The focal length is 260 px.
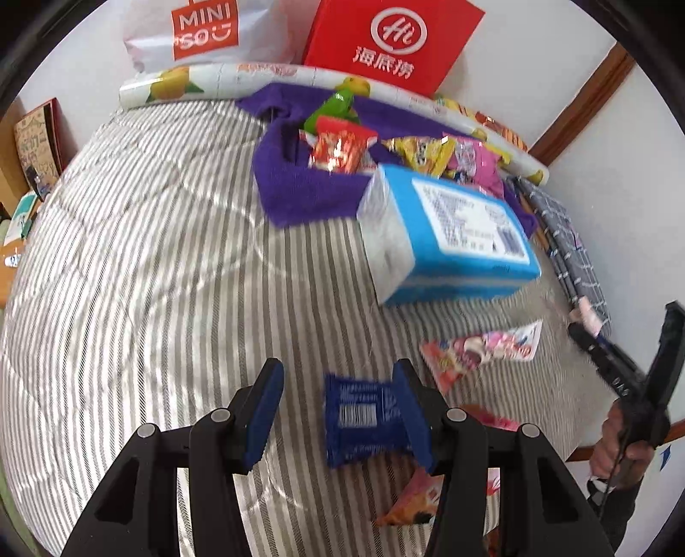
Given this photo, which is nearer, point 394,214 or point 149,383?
point 149,383

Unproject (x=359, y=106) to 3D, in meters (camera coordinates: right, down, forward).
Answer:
(0.030, -0.261, 0.289)

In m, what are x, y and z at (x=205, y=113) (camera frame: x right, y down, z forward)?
(-0.163, -0.225, 0.234)

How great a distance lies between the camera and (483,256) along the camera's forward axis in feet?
0.523

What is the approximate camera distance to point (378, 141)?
288 mm

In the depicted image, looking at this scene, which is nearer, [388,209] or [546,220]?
[388,209]

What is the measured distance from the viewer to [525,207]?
363 millimetres

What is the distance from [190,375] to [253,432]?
0.078 metres

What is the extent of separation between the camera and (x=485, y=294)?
8.07 inches

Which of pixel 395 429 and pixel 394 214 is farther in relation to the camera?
pixel 394 214

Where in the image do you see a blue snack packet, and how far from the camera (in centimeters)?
(355, 420), 13.1 centimeters

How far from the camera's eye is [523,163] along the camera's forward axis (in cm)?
41.2

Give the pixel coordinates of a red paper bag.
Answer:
[394,38]

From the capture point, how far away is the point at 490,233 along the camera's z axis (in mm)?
174

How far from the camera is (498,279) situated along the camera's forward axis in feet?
0.594

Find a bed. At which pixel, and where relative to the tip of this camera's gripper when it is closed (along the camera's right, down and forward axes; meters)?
(141, 266), offset (-0.133, -0.056, 0.012)

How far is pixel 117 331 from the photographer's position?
0.120m

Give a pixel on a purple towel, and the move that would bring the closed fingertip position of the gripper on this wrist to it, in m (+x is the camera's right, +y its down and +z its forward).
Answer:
(299, 193), offset (-0.027, -0.109, 0.047)

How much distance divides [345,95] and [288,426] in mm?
291

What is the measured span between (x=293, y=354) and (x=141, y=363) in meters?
0.094

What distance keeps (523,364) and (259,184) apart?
28.5cm
